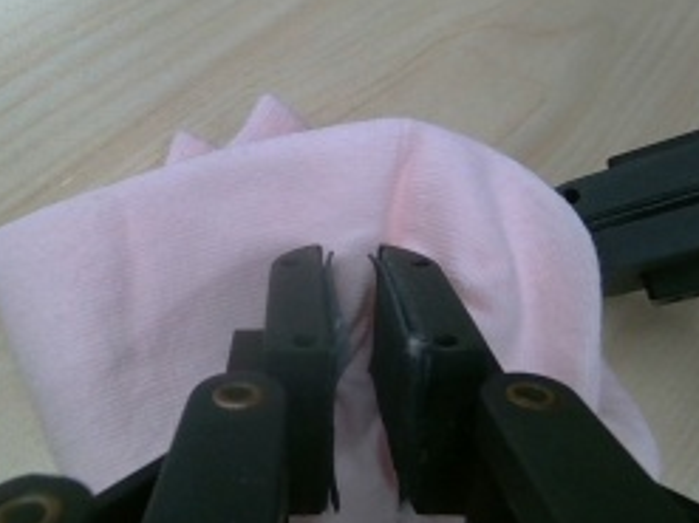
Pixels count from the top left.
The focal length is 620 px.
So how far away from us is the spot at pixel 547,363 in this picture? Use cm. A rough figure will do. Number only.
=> 10
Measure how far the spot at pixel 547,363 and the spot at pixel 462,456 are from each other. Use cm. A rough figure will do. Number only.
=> 3
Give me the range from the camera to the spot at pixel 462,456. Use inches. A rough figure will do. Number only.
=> 3
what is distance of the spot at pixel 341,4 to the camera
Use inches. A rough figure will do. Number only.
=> 6
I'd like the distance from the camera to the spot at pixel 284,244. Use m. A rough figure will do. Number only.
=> 0.09
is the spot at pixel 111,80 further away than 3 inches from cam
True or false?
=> True
